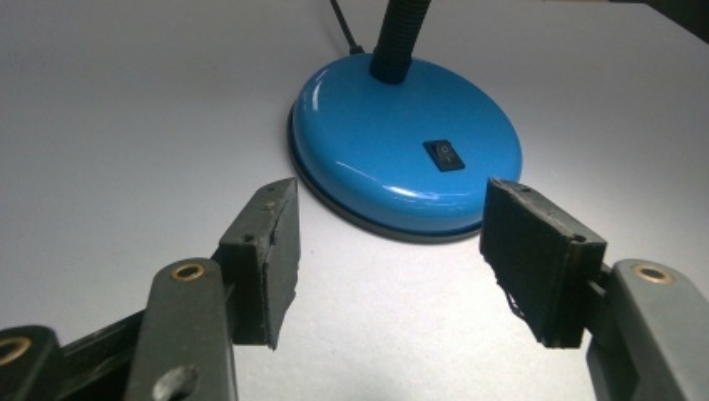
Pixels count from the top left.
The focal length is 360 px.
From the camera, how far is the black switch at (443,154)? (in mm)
189
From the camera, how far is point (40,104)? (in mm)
190
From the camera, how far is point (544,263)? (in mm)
77
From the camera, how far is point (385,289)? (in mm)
163
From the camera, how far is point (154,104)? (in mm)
206
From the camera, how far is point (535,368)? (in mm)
154
